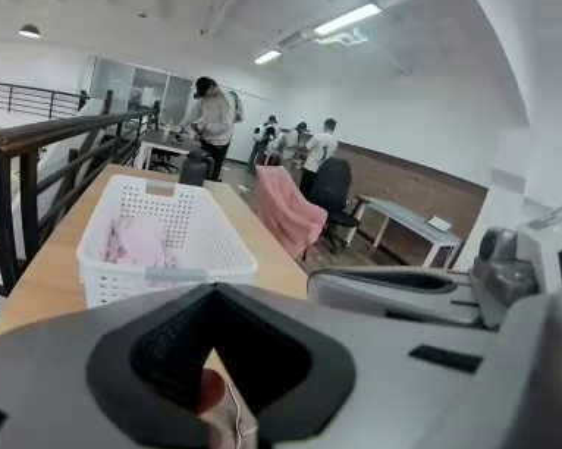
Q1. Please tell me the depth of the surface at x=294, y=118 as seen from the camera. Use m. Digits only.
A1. 5.48

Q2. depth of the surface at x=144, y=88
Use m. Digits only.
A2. 4.12

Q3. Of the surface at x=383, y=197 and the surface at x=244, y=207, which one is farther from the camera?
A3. surface at x=383, y=197

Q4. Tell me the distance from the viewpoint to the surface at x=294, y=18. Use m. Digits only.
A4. 3.14

